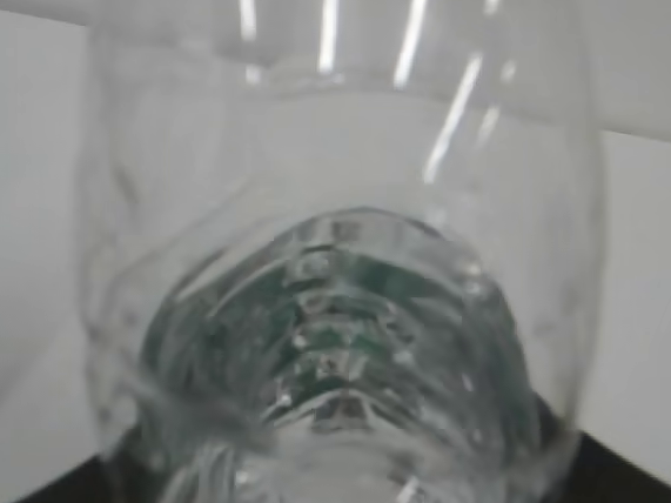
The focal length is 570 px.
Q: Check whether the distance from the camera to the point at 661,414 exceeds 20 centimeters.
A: yes
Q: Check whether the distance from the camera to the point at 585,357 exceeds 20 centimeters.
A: yes
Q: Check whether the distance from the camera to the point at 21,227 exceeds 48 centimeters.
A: no
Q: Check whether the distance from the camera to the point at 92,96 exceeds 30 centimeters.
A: yes
